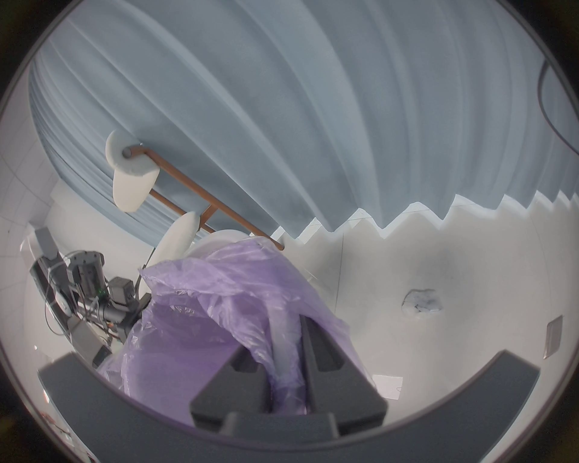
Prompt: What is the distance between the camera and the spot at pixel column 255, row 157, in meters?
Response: 0.464 meters

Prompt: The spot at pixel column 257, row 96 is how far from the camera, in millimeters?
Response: 269 millimeters

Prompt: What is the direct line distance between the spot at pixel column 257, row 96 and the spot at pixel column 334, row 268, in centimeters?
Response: 57.7 centimeters

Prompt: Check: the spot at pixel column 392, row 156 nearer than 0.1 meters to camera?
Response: no

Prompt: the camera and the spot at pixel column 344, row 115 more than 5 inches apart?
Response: yes

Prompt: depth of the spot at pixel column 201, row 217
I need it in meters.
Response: 0.509 meters

